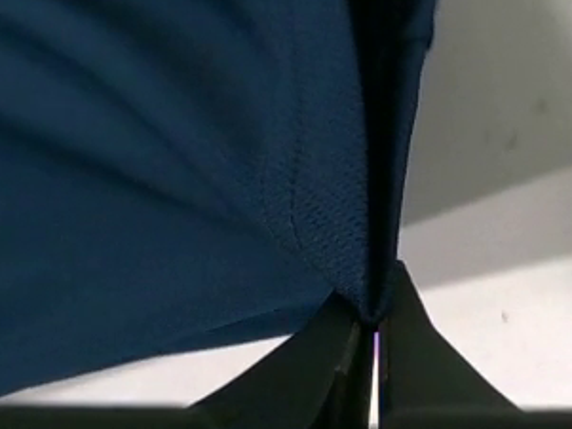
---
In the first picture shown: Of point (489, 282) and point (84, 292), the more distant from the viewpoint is point (84, 292).
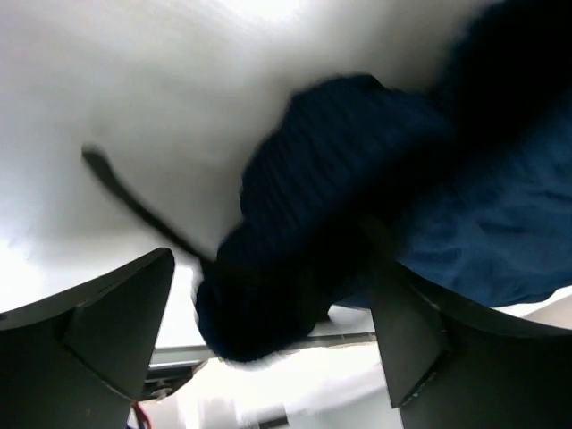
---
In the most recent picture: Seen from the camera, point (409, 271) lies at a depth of 11.3 centimeters.
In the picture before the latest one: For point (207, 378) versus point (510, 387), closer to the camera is point (510, 387).
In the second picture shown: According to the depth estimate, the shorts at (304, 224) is 11.5 centimeters from the camera.
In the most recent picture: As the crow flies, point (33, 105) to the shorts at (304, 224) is 8.6 centimeters.
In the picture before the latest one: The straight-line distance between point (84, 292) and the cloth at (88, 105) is 7.3 centimeters.
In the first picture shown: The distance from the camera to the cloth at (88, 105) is 28.5 centimeters.
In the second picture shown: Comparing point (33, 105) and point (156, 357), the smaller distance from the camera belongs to point (33, 105).
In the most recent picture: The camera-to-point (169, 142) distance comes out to 12.1 centimeters.
